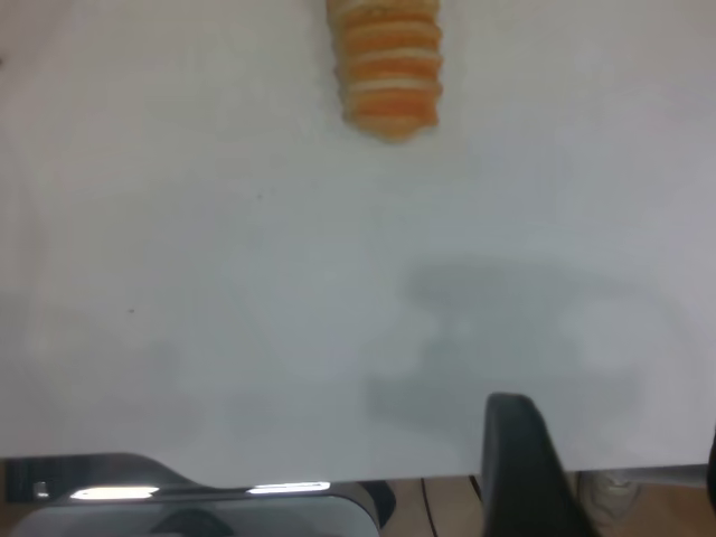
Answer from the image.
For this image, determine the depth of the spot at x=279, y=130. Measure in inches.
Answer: roughly 16.6 inches
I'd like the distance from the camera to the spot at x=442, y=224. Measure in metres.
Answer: roughly 0.418 metres
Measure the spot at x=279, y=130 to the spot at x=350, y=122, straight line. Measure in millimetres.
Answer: roughly 46 millimetres
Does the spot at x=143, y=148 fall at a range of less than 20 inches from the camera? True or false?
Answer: true
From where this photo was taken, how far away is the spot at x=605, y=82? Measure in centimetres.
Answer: roughly 42.0 centimetres
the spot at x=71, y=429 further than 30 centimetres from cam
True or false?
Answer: true
